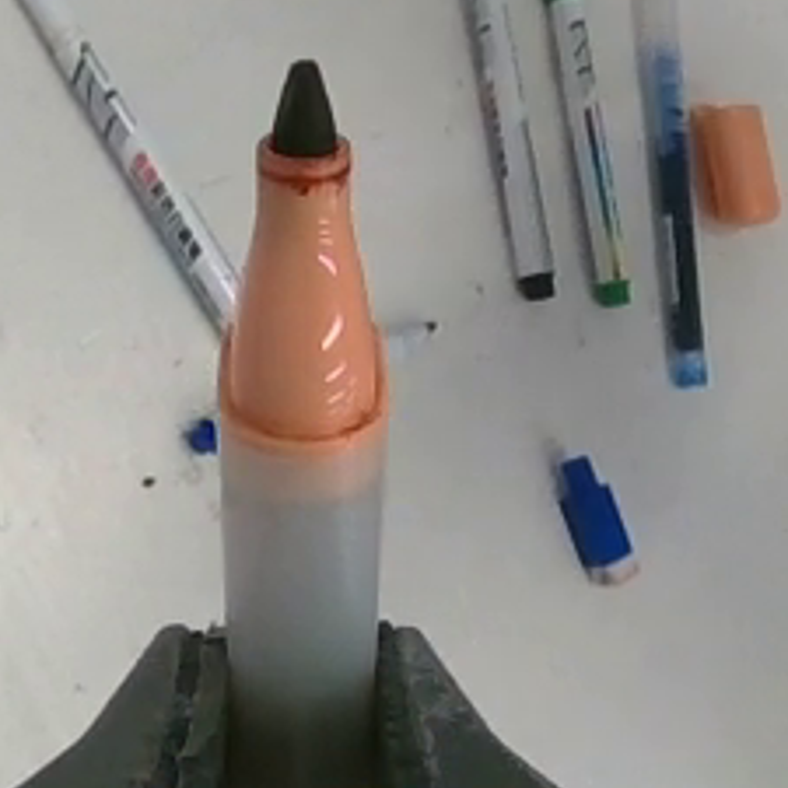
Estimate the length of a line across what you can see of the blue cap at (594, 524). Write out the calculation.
True size ≈ 4.0 cm
Endpoints: (570, 456), (615, 581)
Size in pixels = √((615 − 570)² + (581 − 456)²) = 133 px
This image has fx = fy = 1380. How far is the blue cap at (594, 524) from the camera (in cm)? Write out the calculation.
Depth = focal length × true size / size in pixels = 1380 × 4.0 / 133 = 41.5 cm
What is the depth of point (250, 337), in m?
0.11
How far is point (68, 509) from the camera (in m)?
0.33
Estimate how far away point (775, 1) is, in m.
0.51
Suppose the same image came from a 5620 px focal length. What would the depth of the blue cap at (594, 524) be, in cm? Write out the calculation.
Depth = focal length × true size / size in pixels = 5620 × 4.0 / 133 = 169.0 cm
